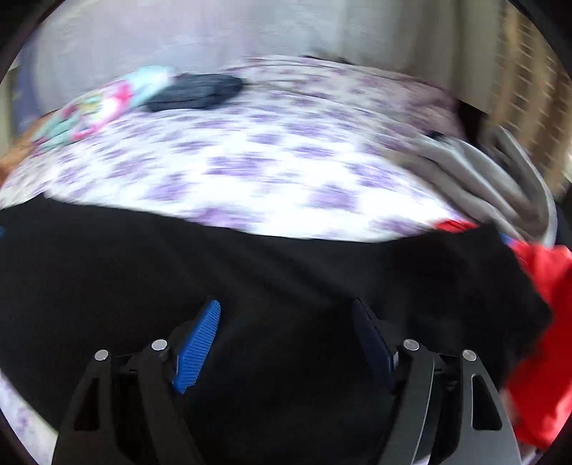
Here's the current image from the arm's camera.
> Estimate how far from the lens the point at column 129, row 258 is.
The camera is 4.7 inches from the point at column 129, row 258.
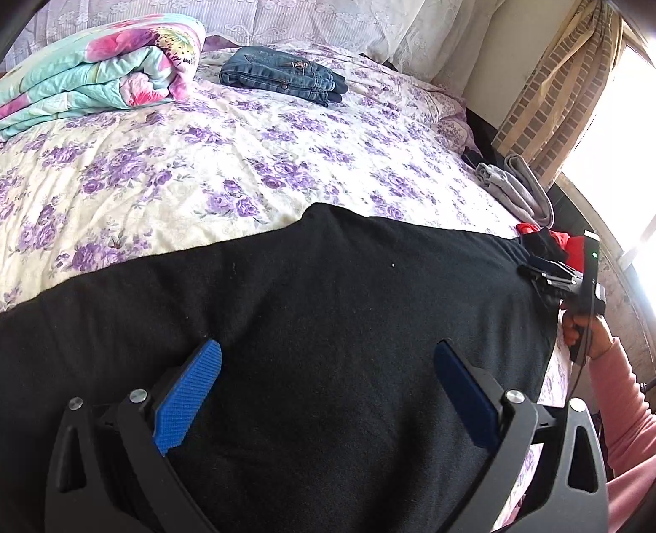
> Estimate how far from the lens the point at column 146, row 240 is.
The camera is 4.7 inches from the point at column 146, row 240.
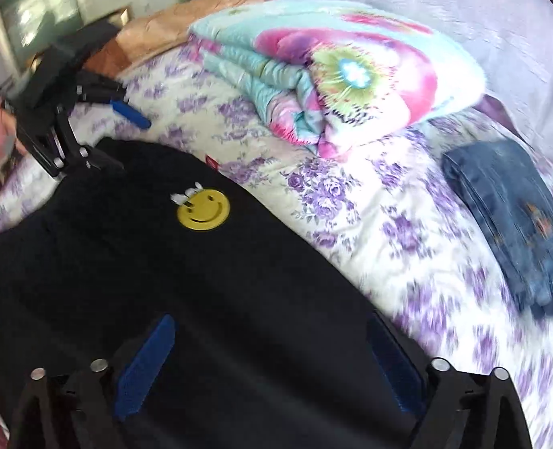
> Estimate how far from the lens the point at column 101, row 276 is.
The camera is 5.7 inches from the point at column 101, row 276.
